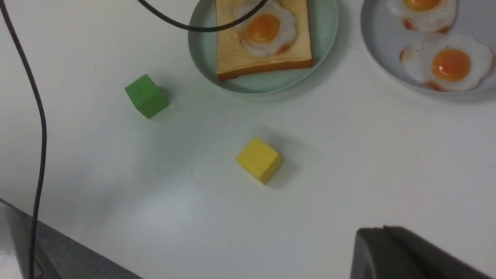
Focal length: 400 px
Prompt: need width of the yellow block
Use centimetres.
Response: It's about 4.2 cm across.

